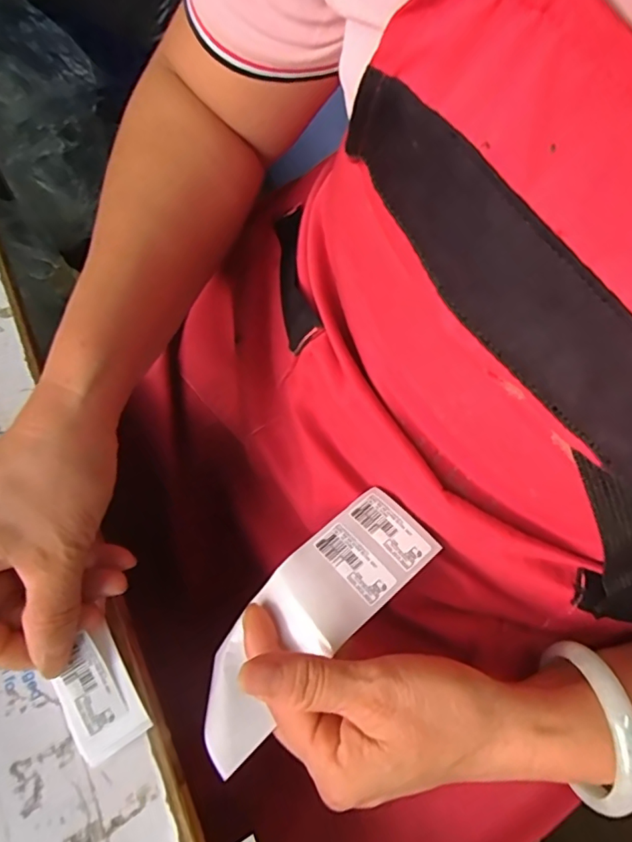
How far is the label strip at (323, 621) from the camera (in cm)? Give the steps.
Endpoints: (410, 514), (204, 738)
Real size ≈ 15.4 cm
Size in the image = sqrt((410 - 204)^2 + (738 - 514)^2) = 304 px
Focal length ≈ 510 px
Distance from the camera = focal length * real size / size in the image = 510 * 15.4 / 304 = 25.8 cm
